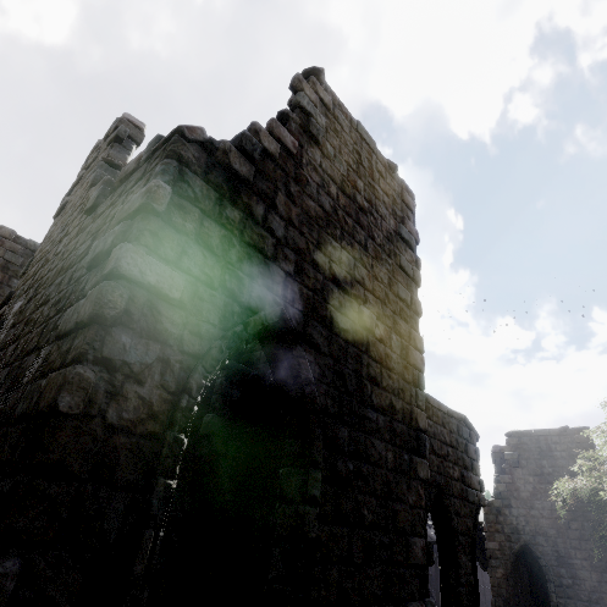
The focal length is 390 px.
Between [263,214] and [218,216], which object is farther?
[263,214]

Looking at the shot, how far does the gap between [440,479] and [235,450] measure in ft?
16.8

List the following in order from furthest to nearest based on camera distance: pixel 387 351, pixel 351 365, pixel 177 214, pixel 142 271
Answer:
pixel 387 351 > pixel 351 365 > pixel 177 214 > pixel 142 271

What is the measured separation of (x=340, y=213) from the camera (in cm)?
701

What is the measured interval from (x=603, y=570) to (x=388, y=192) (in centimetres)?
2115

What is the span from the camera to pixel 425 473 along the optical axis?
6.76 meters

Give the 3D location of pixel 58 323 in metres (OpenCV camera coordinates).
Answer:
(-2.62, 0.21, 4.28)

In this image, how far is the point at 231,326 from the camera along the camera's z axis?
14.5 ft

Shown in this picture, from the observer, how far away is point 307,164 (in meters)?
6.60

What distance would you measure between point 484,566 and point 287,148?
24.4m

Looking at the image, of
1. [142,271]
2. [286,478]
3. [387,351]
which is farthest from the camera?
[387,351]

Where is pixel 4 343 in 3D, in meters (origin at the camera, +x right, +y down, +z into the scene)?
(-4.42, 0.60, 5.96)

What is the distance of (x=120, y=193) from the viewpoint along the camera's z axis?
5297 millimetres

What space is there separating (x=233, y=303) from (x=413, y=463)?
4.27 m

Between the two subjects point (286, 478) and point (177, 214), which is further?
point (286, 478)

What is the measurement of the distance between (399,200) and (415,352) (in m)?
3.85

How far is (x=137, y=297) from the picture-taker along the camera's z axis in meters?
3.69

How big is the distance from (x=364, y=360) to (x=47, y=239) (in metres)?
7.00

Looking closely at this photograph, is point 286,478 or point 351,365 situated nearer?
point 286,478

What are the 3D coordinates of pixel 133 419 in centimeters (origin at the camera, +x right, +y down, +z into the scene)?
(-143, 98, 336)

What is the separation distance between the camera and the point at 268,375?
8.30m

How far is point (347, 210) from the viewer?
7.24m

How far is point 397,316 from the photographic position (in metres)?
7.65
